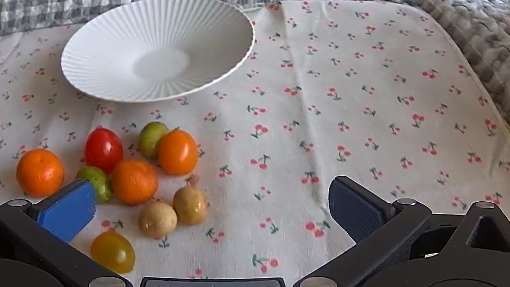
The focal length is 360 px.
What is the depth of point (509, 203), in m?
0.211
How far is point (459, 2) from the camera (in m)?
0.394
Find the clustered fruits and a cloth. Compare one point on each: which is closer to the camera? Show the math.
Clustered fruits: pixel (136, 180), depth ≈ 26.2 cm
Cloth: pixel (358, 98), depth ≈ 34.3 cm
Depths: 26.2 < 34.3
Closer: clustered fruits
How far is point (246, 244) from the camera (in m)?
0.236
